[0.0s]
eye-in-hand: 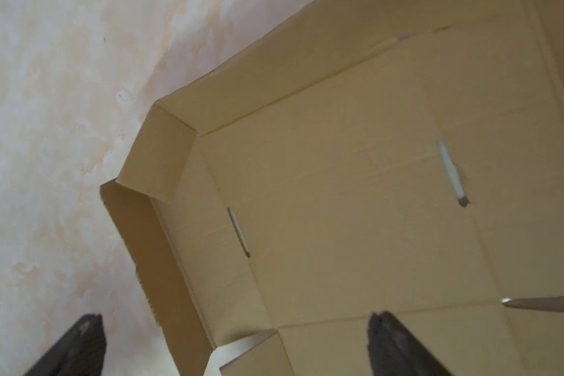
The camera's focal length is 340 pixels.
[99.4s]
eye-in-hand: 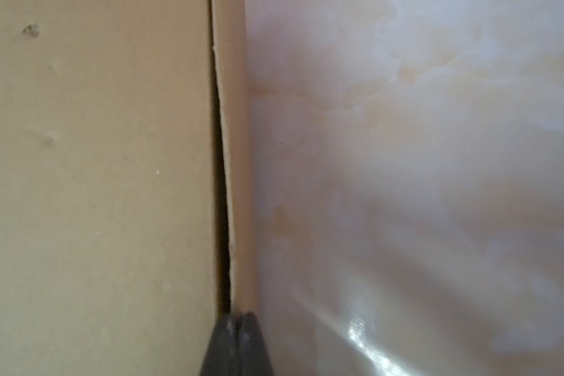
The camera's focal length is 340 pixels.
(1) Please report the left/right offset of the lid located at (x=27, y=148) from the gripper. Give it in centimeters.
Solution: left 6.6
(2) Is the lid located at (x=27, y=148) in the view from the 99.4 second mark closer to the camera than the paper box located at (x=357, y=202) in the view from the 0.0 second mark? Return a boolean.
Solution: true
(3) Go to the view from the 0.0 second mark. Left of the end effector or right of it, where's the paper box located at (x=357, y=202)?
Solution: right
